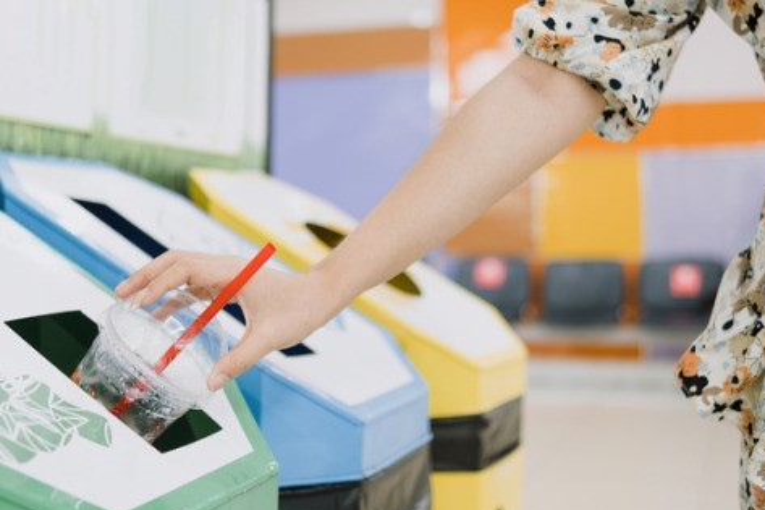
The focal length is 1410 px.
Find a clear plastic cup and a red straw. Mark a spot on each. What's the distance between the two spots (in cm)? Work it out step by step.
Clear plastic cup: at (139, 357), depth ≈ 95.8 cm
Red straw: at (199, 324), depth ≈ 94.8 cm
Offset in the image plane ≈ 4.8 cm
Depth offset = 95.8 - 94.8 = 1.0 cm
Straight-line distance = √(offset in the image plane² + depth offset²) = √(4.8² + 1.0²) = 4.9 cm
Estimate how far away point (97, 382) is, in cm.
95.4
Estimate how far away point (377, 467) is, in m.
1.141
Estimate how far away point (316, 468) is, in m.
1.102
